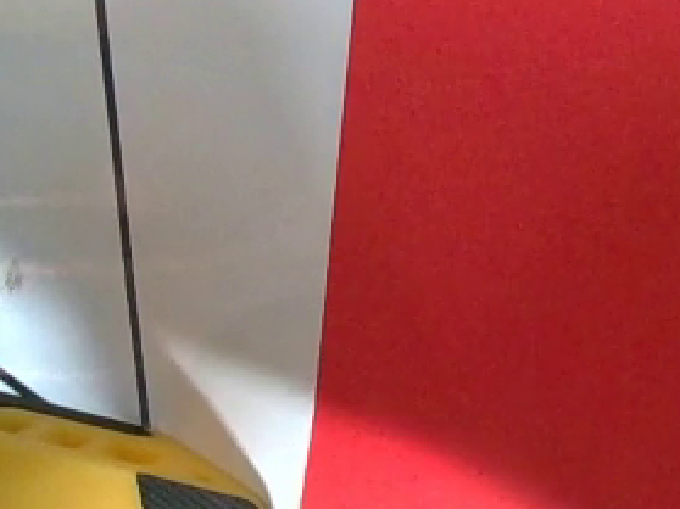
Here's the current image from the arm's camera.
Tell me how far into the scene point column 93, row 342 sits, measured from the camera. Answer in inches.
8.2
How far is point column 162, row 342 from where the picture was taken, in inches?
7.1
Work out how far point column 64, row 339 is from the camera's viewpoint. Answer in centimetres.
22.0
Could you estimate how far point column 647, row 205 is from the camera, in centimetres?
8.8
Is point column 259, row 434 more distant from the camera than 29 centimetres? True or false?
false
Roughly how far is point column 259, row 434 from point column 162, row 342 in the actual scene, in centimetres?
3.3
